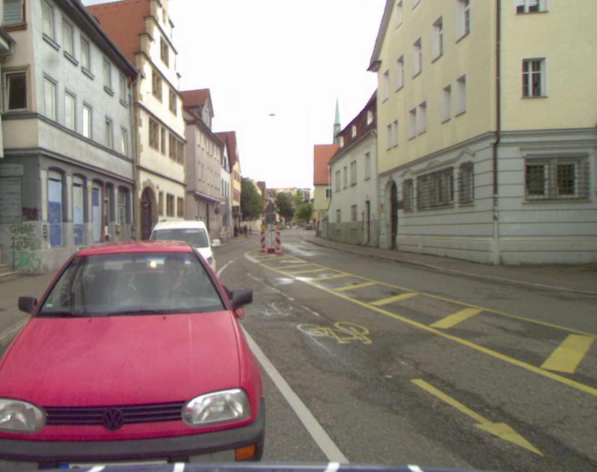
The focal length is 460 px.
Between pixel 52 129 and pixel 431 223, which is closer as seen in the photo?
pixel 52 129

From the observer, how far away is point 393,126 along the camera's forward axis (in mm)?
27052

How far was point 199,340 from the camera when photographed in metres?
3.03

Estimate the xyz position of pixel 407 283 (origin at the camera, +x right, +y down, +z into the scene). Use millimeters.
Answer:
(2768, 1328, 14006)

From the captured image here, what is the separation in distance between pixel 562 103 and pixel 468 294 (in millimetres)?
9266

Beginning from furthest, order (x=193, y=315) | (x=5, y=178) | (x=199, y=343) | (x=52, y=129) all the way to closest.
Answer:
(x=52, y=129) > (x=5, y=178) > (x=193, y=315) > (x=199, y=343)

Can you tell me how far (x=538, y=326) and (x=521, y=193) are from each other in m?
10.5

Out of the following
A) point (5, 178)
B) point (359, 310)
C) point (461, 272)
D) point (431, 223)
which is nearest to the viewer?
point (359, 310)

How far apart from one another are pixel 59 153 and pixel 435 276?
42.9ft

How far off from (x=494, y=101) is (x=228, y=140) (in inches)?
1576

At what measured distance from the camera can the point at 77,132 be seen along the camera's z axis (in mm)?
15604

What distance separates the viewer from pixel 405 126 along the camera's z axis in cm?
2514

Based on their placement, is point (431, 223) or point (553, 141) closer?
point (553, 141)

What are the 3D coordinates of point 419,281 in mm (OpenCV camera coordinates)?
(3264, 1325, 14811)

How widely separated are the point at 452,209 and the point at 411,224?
4.29m

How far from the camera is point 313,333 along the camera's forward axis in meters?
7.27

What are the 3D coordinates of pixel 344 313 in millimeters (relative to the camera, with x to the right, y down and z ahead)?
(706, 1439, 9040)

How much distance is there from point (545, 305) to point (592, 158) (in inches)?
370

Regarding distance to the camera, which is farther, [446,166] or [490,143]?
[446,166]

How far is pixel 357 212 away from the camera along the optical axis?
35.1 m

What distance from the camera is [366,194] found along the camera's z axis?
107ft

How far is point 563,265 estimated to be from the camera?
59.1ft

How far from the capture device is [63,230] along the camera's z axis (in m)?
14.4
